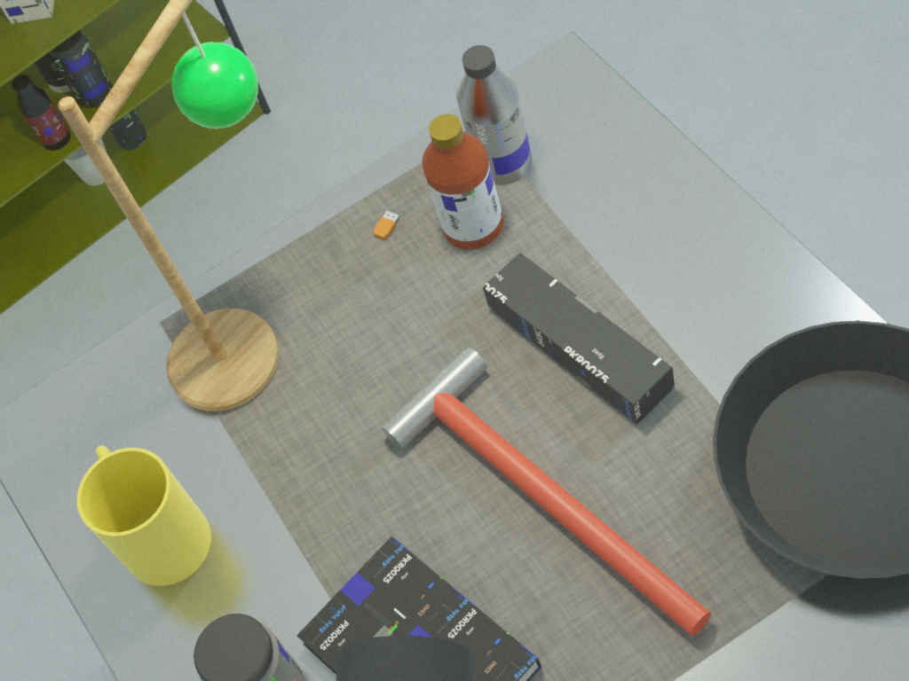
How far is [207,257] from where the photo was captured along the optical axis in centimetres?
252.9

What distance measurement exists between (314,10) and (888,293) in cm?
114.8

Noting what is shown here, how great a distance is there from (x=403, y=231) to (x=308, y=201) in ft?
3.423

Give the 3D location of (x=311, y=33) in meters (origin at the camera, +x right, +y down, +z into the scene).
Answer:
(-0.255, -0.548, 2.744)

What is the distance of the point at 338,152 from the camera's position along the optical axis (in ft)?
8.509

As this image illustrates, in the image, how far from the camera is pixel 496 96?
4.719 ft

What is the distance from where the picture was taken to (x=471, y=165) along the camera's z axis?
1412 mm

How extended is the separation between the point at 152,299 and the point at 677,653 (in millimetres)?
1449

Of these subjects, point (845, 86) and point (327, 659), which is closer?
point (327, 659)

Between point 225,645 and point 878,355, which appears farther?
point 878,355

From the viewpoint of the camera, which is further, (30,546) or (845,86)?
(845,86)

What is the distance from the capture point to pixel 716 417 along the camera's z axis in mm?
1318

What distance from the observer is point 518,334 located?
1448 millimetres

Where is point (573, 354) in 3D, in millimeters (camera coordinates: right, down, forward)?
(106, 12, 1383)

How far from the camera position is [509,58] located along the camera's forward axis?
8.635 feet

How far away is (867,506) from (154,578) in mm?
621

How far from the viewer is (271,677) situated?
1.227 meters
